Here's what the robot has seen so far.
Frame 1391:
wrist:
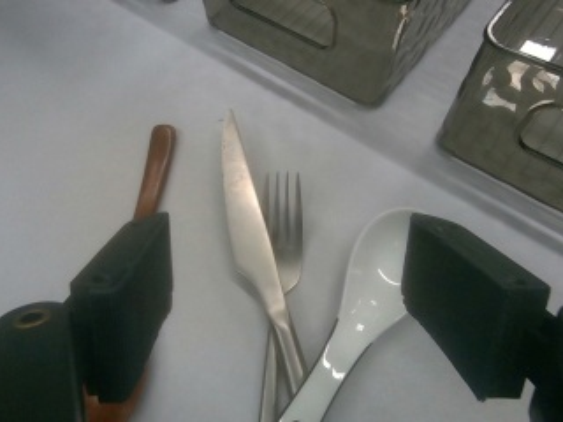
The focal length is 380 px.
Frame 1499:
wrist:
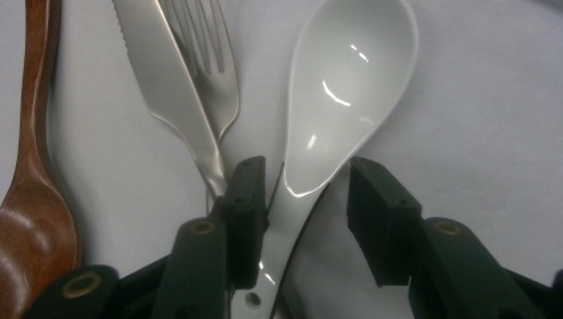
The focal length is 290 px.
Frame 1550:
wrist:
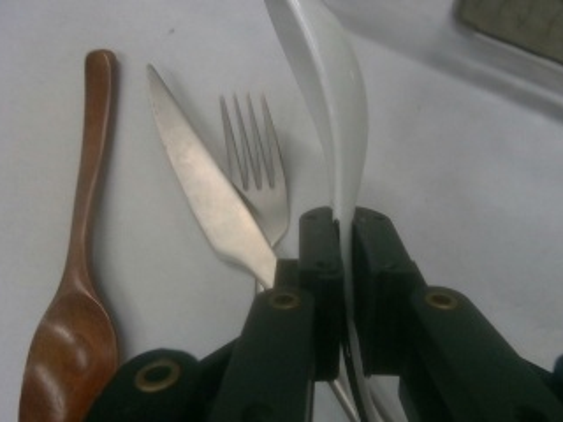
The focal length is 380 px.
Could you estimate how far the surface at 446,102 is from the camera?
15.6 centimeters
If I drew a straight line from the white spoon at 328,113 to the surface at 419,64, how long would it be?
9.4 centimeters
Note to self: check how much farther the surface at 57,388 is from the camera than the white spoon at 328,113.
6.0 centimeters
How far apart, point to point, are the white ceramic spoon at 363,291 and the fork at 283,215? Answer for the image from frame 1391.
6.0 centimeters
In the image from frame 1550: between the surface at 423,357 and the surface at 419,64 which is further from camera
the surface at 419,64
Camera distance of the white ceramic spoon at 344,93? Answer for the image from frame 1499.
10.0 centimeters
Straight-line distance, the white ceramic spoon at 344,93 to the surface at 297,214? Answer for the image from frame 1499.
4.5 centimeters
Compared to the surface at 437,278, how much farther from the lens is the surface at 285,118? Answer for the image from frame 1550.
2.8 centimeters
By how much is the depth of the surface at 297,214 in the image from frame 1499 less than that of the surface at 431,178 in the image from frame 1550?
5.1 centimeters
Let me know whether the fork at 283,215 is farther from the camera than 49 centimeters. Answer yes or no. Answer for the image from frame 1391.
no
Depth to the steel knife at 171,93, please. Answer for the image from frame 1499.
11.1 centimeters
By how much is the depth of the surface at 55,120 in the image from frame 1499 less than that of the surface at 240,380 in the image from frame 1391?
4.8 centimeters
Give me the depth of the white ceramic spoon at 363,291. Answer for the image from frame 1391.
18.7 centimeters
